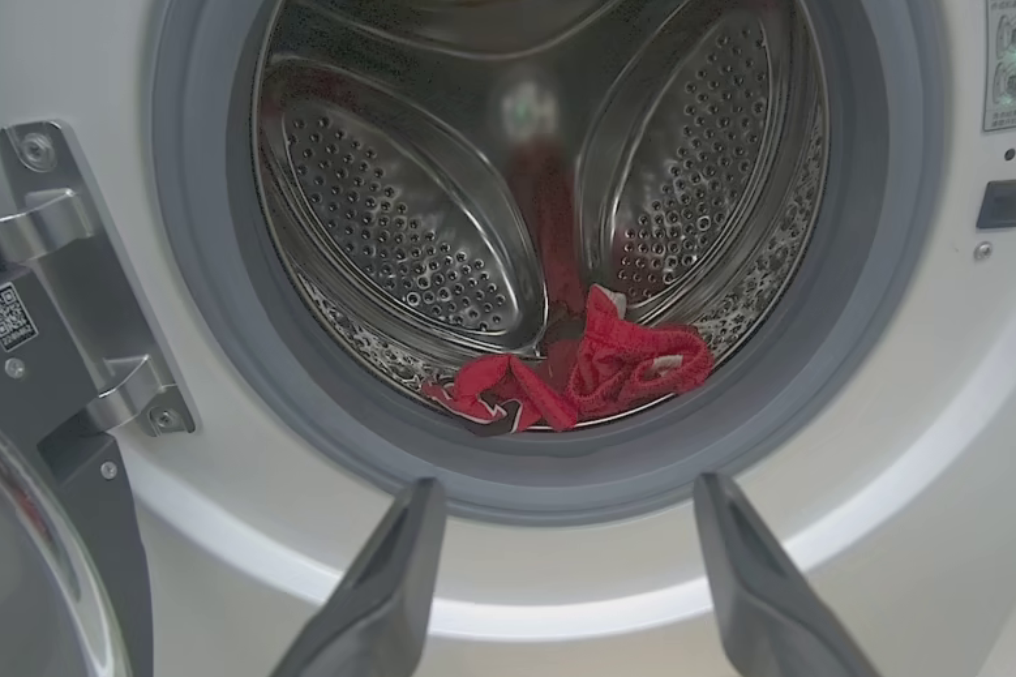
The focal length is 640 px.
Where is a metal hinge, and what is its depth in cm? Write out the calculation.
Pixel: (51, 239)
Endpoints: (7, 126), (132, 419)
Span in pixels = sqrt((132 - 7)**2 + (419 - 126)**2) = 319 px
True span ~ 11.2 cm
Depth = focal length * true span / span in pixels = 640 * 11.2 / 319 = 22.5 cm
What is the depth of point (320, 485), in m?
0.322
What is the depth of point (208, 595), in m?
0.322
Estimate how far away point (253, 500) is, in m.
0.316
